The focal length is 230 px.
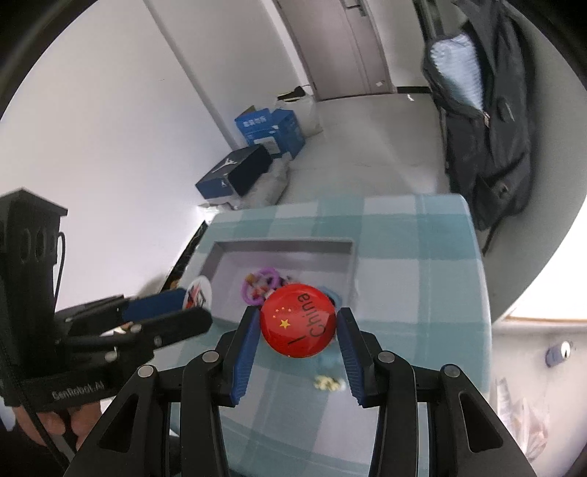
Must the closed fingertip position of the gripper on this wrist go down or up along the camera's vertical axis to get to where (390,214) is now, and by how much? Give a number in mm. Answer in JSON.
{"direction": "up", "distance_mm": 90}

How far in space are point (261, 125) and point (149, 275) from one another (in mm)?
1029

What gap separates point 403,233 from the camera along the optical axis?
25.9 cm

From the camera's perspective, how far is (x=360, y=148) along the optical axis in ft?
3.90

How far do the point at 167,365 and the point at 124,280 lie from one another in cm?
76.7

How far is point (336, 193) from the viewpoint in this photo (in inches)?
39.90

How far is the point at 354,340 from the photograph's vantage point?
0.09 meters

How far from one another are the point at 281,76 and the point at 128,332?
221.8cm

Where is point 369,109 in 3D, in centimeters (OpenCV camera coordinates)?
(57.8, -119.7, 153.0)

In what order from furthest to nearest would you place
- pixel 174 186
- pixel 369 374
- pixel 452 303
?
pixel 174 186 > pixel 452 303 > pixel 369 374

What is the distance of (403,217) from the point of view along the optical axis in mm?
272

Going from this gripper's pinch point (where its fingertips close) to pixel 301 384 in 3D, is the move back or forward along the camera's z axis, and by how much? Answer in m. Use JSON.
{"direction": "forward", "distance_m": 0.072}

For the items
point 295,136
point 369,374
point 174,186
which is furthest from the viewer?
point 295,136

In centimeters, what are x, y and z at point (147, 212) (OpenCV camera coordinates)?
(-69.0, -19.0, 84.4)

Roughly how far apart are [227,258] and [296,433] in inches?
9.19

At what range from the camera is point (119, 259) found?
74.1cm

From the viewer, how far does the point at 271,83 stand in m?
1.47

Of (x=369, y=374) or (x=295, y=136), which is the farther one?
(x=295, y=136)

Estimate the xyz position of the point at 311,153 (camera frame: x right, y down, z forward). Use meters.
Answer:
(0.075, -0.630, 1.319)

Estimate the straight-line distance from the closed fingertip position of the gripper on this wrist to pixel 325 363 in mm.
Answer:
109

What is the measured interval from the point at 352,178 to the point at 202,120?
88.0 centimetres

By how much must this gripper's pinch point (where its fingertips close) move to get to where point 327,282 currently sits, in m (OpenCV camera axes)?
(0.031, -0.004, 0.128)

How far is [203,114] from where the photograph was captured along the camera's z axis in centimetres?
100.2

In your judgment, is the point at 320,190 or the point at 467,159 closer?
the point at 467,159

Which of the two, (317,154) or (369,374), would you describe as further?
(317,154)

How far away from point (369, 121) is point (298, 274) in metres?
1.57

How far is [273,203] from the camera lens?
1057 mm
